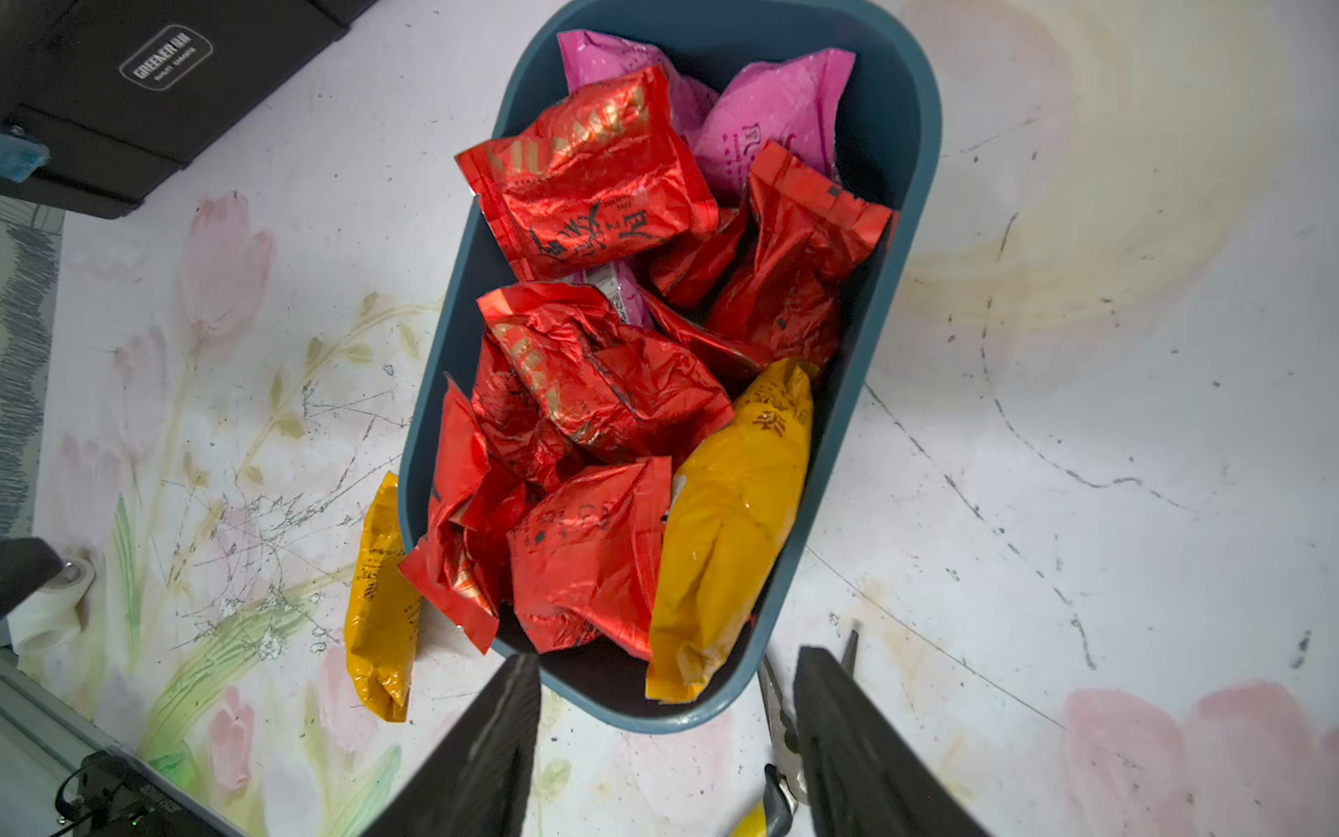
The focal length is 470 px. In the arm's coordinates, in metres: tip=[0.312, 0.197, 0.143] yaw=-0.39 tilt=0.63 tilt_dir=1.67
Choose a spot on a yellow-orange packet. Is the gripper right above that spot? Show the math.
Yellow-orange packet: pixel (732, 521)
Where the gripper would land: (694, 638)
Error right in the image ≈ 0.008 m
Error up in the image ≈ 0.026 m
Image right, in the arm's axes = (cos(yaw), sin(yaw)) = (cos(-0.39), sin(-0.39)) = (0.925, -0.380)
Image up, in the arm's axes = (-sin(yaw), cos(yaw)) = (0.380, 0.925)
Move = error right × image right + error up × image up = 0.008 × (0.925, -0.380) + 0.026 × (0.380, 0.925) = (0.017, 0.021) m
New position = tip + move = (0.312, 0.197) + (0.017, 0.021) = (0.329, 0.218) m
Distance to move = √(0.017² + 0.021²) = 0.027 m
Lined up (within 0.02 m)? 0.027 ≥ 0.02, so no
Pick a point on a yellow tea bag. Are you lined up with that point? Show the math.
Yellow tea bag: pixel (378, 595)
Where the gripper would land: (694, 638)
Error right in the image ≈ -0.178 m
Error up in the image ≈ -0.024 m, after correcting for the viewing angle (in raw pixels, the point is above the landing spot)
Image right, in the arm's axes = (cos(yaw), sin(yaw)) = (cos(-0.39), sin(-0.39)) = (0.925, -0.380)
Image up, in the arm's axes = (-sin(yaw), cos(yaw)) = (0.380, 0.925)
Move = error right × image right + error up × image up = -0.178 × (0.925, -0.380) + (-0.024) × (0.380, 0.925) = (-0.174, 0.045) m
New position = tip + move = (0.312, 0.197) + (-0.174, 0.045) = (0.138, 0.242) m
Distance to move = √((-0.174)² + 0.045²) = 0.180 m
Lined up (within 0.02 m)? 0.180 ≥ 0.02, so no
